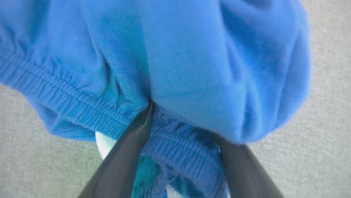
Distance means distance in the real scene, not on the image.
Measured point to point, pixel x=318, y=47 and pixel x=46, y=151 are 229 millimeters apart.
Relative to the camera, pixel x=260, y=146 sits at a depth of 97 millimeters.
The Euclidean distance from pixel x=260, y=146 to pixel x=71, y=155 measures 140 millimeters.
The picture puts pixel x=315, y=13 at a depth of 105 millimeters.
